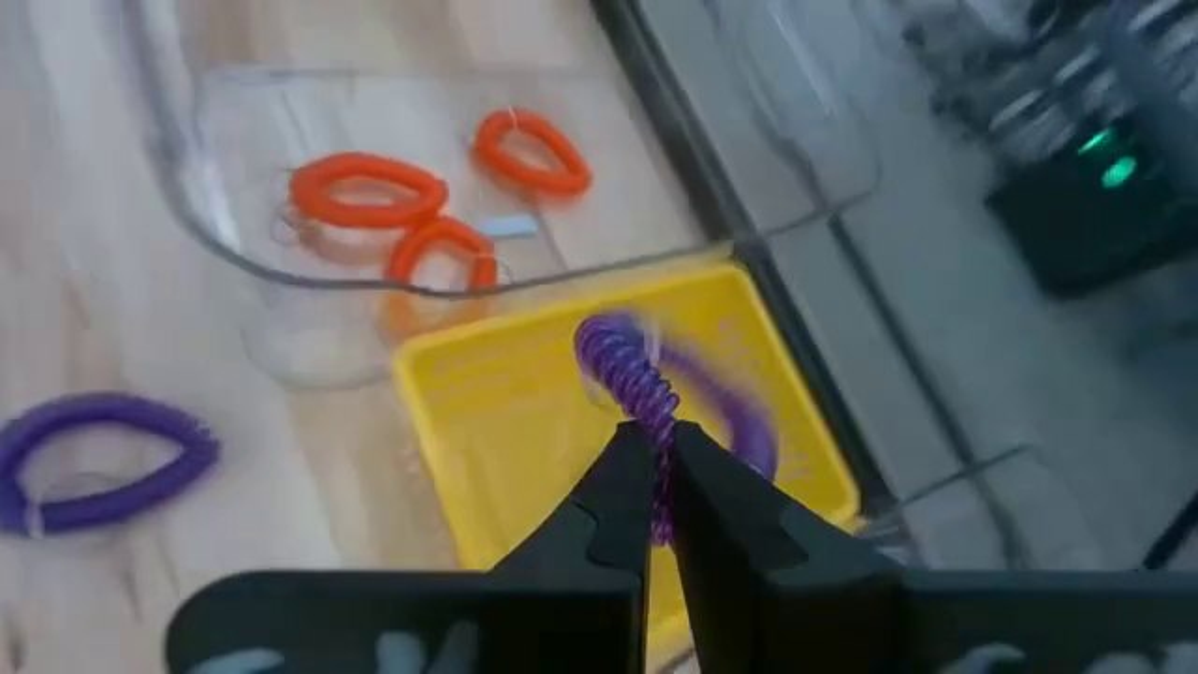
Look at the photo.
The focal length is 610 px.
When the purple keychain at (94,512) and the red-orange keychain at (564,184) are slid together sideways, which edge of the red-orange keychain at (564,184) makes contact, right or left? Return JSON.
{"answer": "left"}

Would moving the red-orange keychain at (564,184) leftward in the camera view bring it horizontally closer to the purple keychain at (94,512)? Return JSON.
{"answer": "yes"}

